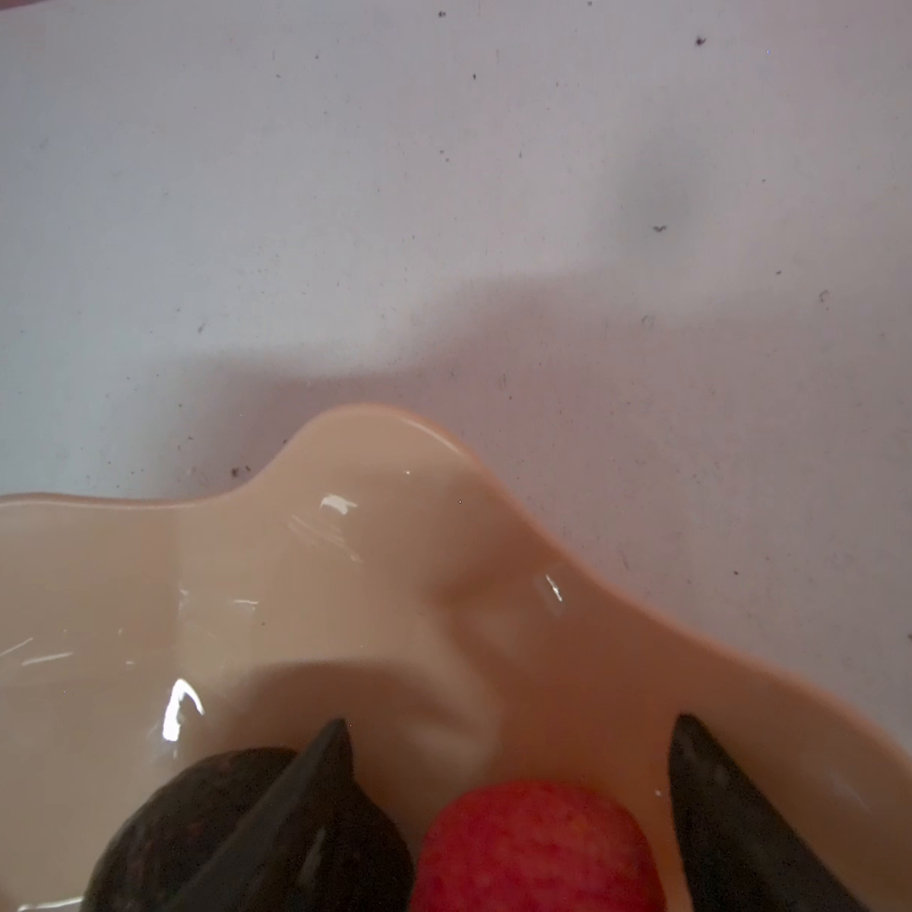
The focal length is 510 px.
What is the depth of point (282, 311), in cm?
18.6
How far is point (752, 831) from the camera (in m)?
0.066
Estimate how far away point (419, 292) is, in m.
0.178
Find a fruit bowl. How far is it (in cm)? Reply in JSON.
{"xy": [133, 638], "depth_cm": 12.8}
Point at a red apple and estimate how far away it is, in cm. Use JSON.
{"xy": [528, 847], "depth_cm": 8.4}
